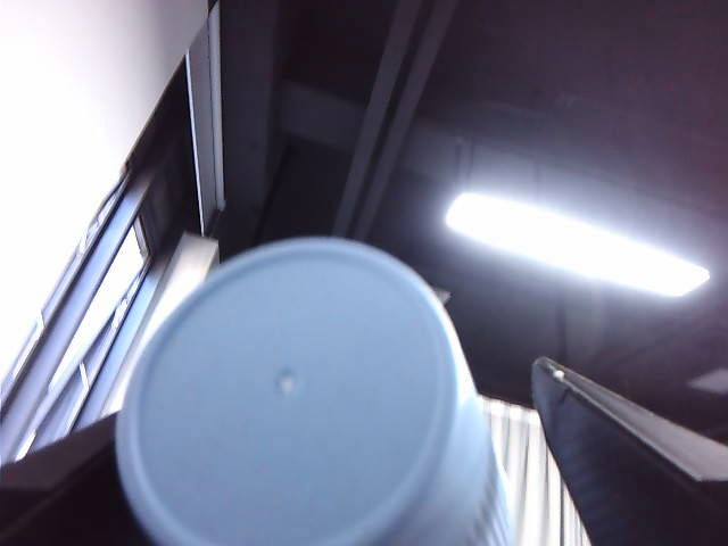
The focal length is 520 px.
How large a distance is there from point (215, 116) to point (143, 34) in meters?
1.139

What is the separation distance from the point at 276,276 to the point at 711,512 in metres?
0.072

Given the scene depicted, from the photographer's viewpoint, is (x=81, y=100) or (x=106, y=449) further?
(x=81, y=100)

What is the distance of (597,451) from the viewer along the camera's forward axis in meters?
0.097

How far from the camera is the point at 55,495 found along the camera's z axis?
0.239 feet

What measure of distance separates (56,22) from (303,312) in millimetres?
1418

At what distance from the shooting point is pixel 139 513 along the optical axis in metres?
0.073

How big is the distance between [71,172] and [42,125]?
0.192 meters

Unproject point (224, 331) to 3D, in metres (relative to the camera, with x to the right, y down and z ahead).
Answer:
(-0.024, 0.009, 0.084)

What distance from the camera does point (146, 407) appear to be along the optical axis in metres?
0.080

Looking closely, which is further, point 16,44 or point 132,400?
point 16,44

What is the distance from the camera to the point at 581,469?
0.103m

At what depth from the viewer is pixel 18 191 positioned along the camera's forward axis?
1180mm

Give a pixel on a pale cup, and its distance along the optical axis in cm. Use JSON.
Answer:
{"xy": [283, 387], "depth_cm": 7.7}

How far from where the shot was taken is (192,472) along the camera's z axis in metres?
0.073

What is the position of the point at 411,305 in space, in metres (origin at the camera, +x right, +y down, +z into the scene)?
(0.006, 0.005, 0.080)

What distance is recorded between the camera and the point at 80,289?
226.9cm
